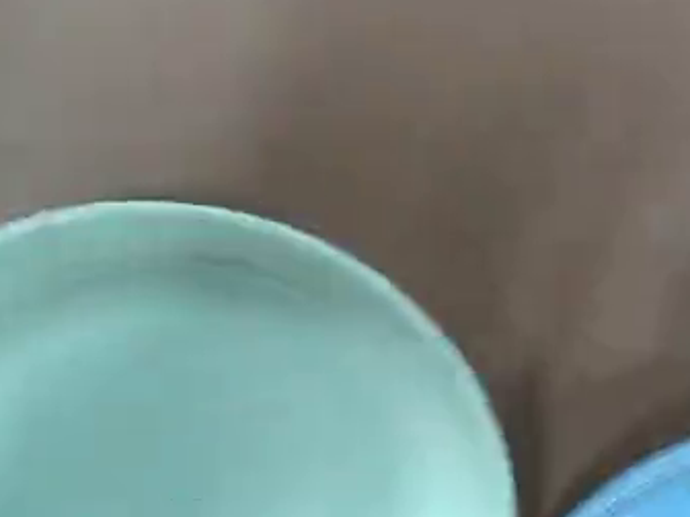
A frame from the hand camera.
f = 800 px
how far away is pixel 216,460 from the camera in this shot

Approximately 24.7 centimetres.

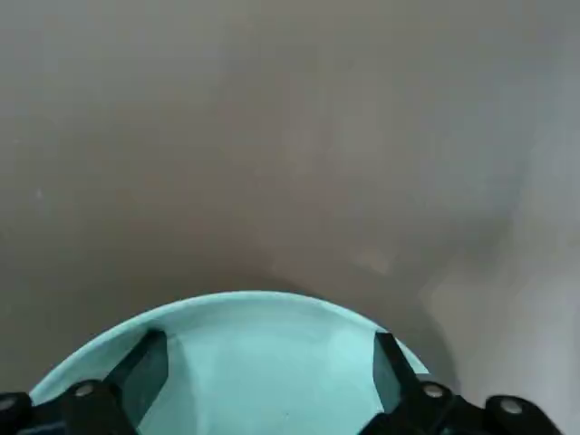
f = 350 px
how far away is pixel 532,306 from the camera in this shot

Approximately 17.4 centimetres.

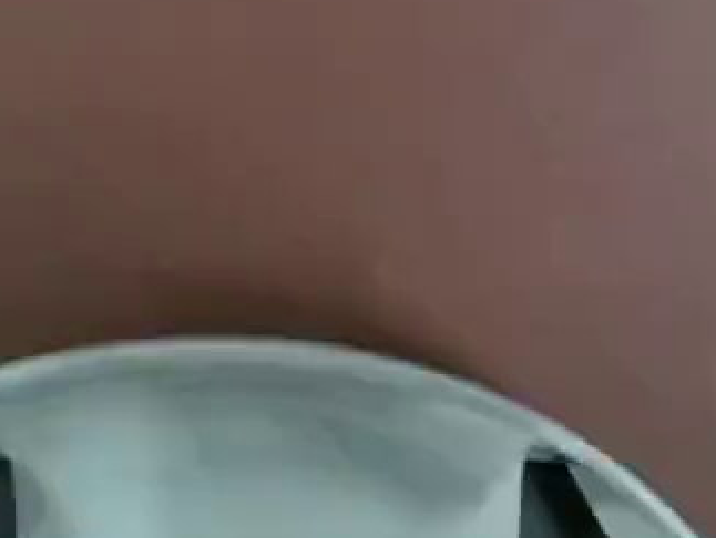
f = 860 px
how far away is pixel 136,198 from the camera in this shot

Approximately 13.1 centimetres.

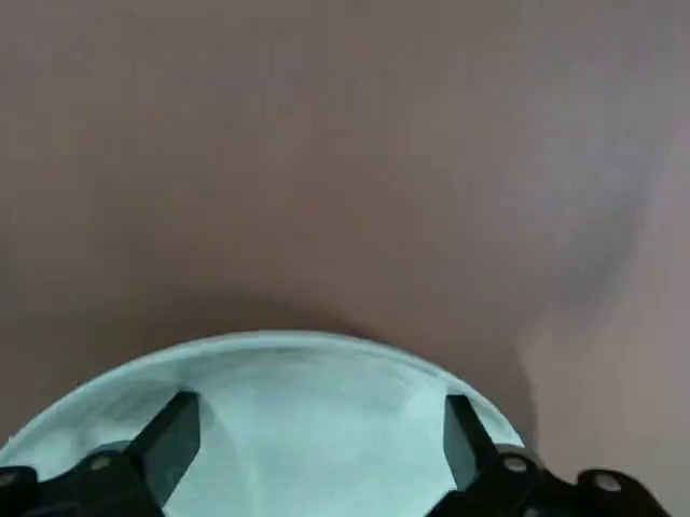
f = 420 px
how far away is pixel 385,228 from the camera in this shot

Approximately 13.4 centimetres.

